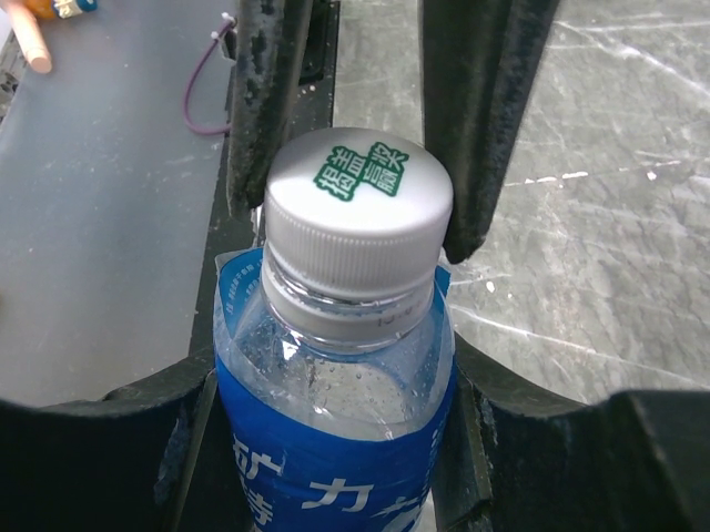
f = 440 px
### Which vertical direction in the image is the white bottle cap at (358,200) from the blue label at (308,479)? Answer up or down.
up

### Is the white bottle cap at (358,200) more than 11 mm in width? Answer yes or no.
yes

